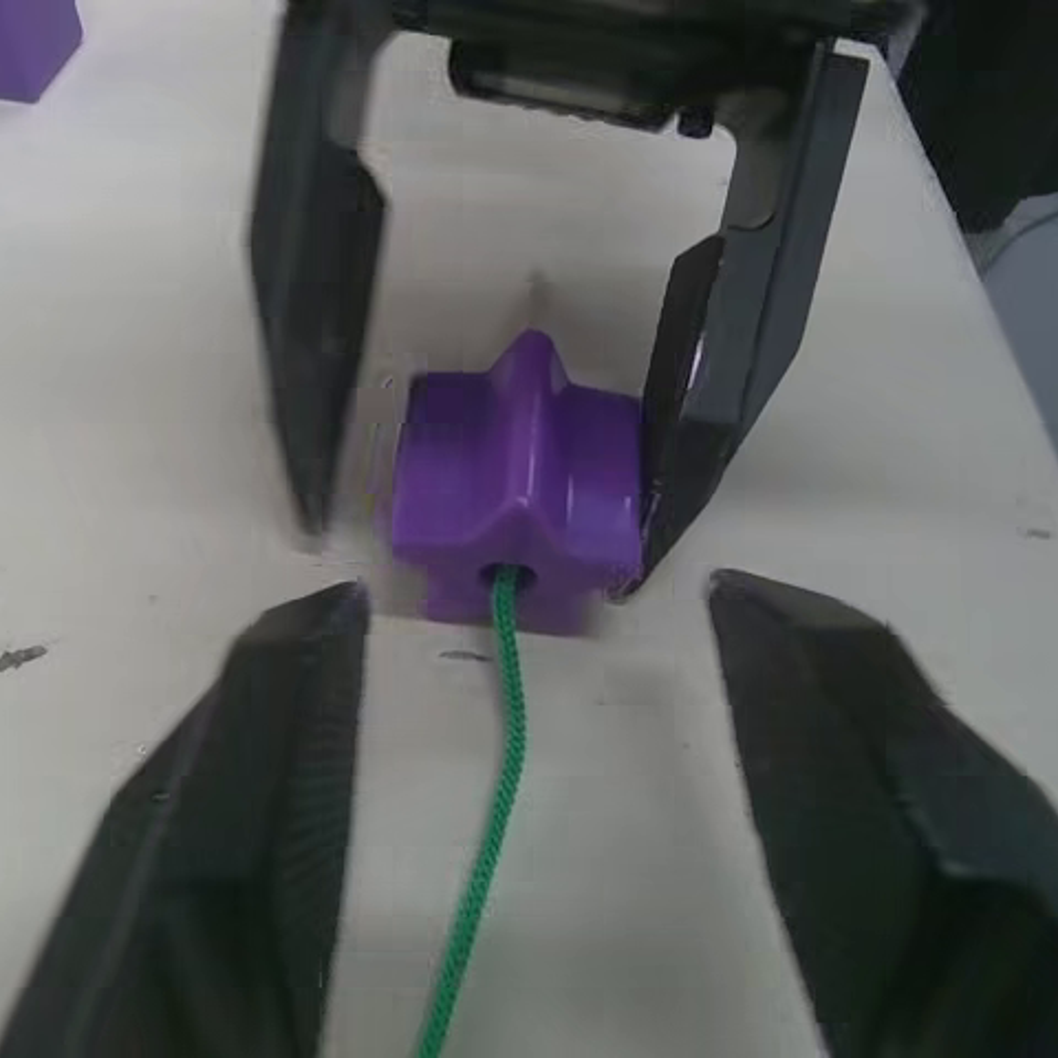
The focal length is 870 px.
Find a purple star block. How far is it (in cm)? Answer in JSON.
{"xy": [519, 503], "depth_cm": 10.1}
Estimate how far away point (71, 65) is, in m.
0.203
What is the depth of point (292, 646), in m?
0.076
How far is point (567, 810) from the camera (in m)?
0.106
